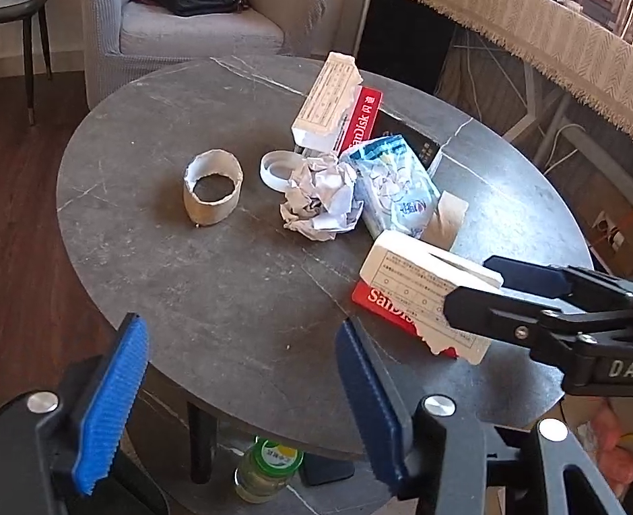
Query: If I'm looking through this camera, how far away is the bottle at (267, 468)?
A) 25.0 cm
B) 37.1 cm
C) 55.0 cm
D) 81.4 cm
Result: B
Query: Report the depth difference of pixel (163, 32) with respect to the round grey table at (231, 284).
A) 72.2 cm
B) 145.2 cm
Result: A
Query: Pixel (533, 153) — depth?
A) 122.9 cm
B) 256.2 cm
Result: A
Query: What's the distance between pixel (500, 62) and the round grey table at (231, 284)?
A) 167.0 cm
B) 103.1 cm
Result: A
Query: At what distance from the camera does pixel (392, 110) appear?
A) 45.3 cm
B) 87.7 cm
C) 169.9 cm
Result: A
